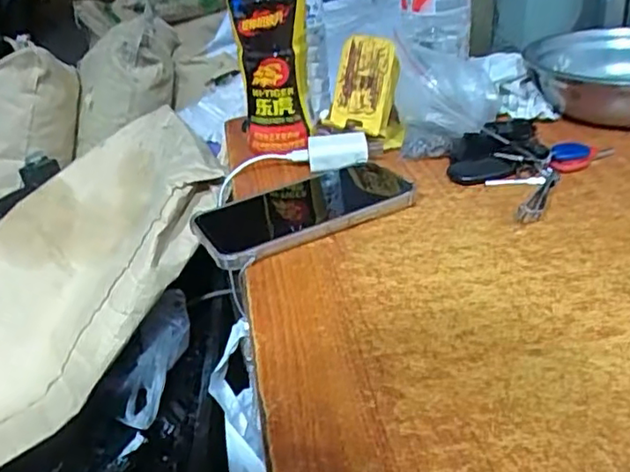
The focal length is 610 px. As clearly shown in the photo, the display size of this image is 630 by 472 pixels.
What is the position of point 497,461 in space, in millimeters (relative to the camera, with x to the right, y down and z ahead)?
(80, 99, 266)

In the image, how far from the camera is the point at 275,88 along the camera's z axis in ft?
1.816

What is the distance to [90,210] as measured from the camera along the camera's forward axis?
0.812 metres

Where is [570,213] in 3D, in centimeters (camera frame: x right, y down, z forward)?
(18.5, -1.6, 44.2)

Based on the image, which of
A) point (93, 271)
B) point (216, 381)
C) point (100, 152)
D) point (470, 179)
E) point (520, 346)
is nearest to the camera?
point (520, 346)

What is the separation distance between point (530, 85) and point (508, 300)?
1.056 ft

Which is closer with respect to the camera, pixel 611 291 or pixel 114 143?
pixel 611 291

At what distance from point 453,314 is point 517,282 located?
53mm

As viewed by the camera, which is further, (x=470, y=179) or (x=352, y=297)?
(x=470, y=179)

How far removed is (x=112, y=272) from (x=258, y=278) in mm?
402

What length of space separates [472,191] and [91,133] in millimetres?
1173

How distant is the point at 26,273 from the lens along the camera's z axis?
76.0cm

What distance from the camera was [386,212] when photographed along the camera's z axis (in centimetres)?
46.7

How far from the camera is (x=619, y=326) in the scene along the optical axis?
0.334 meters

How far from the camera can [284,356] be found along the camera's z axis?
1.128 feet

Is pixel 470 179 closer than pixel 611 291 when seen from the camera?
No

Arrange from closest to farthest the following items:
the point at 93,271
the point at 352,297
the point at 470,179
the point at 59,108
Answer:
the point at 352,297, the point at 470,179, the point at 93,271, the point at 59,108

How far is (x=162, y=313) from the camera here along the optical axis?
0.839m

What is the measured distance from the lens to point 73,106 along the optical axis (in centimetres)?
142.9

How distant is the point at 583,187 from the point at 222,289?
1.860 feet

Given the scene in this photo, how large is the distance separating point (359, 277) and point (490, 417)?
0.138 m

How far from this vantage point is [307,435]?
0.291m

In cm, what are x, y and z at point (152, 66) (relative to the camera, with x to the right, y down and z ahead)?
(-36.5, -38.2, 137.5)
